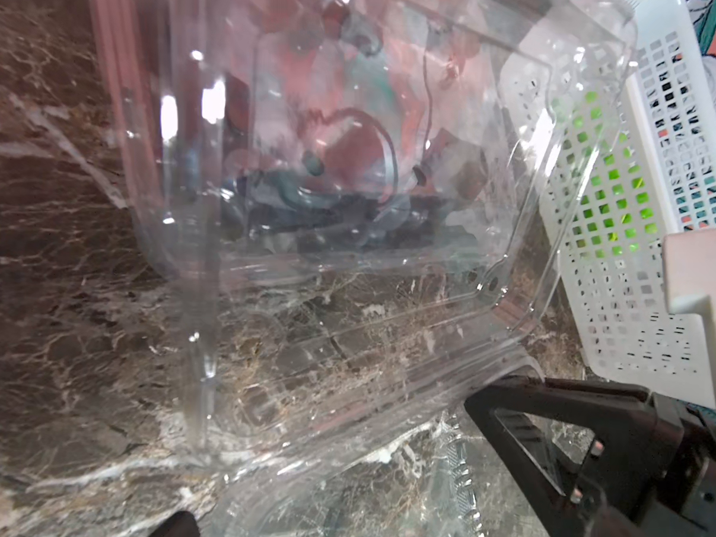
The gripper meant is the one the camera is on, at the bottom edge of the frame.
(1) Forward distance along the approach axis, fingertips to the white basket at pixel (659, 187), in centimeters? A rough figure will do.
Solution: Around 20 centimeters
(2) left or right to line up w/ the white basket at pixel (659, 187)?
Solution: Right
